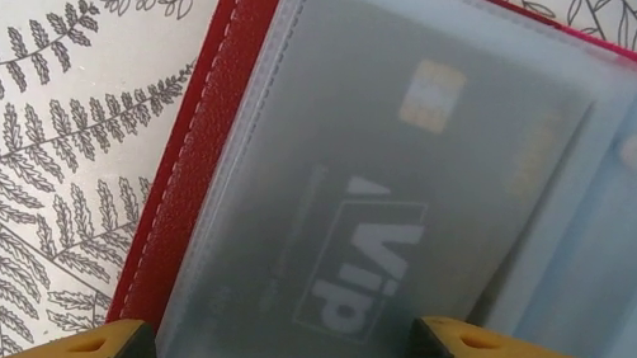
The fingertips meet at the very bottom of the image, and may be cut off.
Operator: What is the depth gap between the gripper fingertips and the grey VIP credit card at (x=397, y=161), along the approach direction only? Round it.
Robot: 1 cm
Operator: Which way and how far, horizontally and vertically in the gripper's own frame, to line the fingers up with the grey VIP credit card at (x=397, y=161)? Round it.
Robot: right by 2 cm / up by 3 cm
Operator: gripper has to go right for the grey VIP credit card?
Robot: yes
